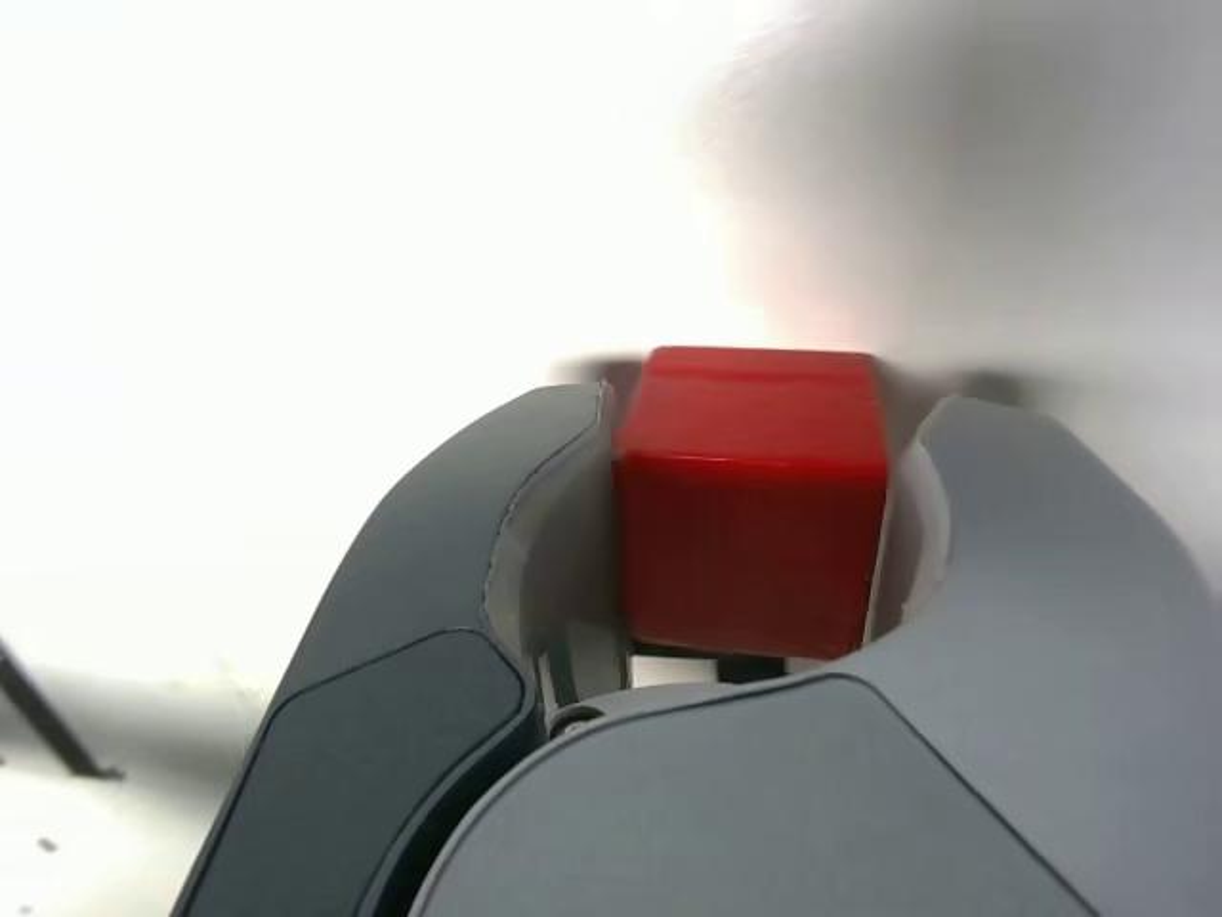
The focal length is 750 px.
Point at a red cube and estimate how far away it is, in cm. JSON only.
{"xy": [749, 449], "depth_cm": 10.8}
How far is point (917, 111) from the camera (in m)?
0.11
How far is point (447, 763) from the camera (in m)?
0.06
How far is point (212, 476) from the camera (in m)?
0.19
